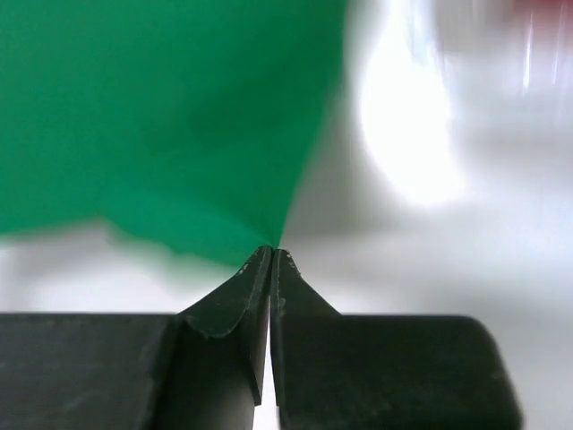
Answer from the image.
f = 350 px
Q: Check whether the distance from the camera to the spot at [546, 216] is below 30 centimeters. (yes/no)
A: yes
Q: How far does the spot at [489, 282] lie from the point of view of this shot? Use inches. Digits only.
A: 9.5
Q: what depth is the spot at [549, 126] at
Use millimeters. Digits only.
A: 217
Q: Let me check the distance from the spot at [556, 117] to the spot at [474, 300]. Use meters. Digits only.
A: 0.129
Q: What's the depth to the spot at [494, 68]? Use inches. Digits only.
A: 8.9
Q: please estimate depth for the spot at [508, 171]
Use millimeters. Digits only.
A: 230
